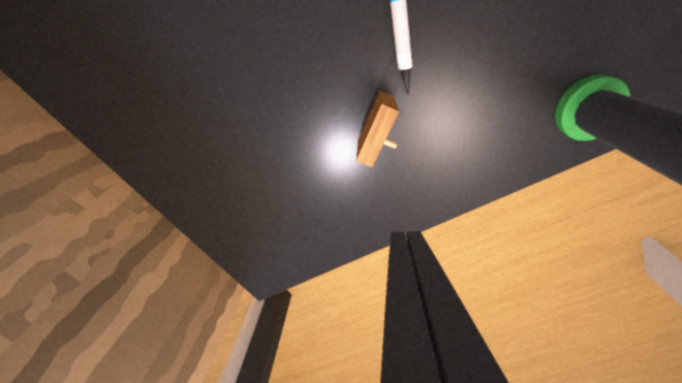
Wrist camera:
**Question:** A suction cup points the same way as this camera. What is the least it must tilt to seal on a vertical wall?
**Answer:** Around 59°

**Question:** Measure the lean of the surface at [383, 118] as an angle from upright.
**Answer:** Around 89°

